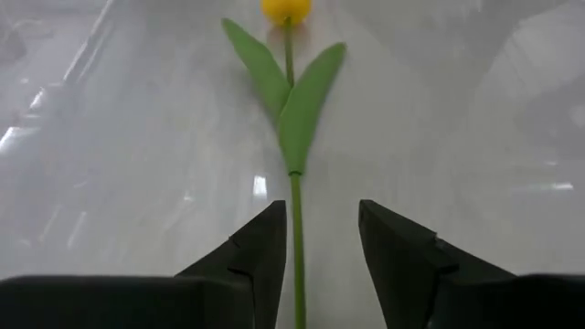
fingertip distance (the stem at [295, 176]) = 1.9 in
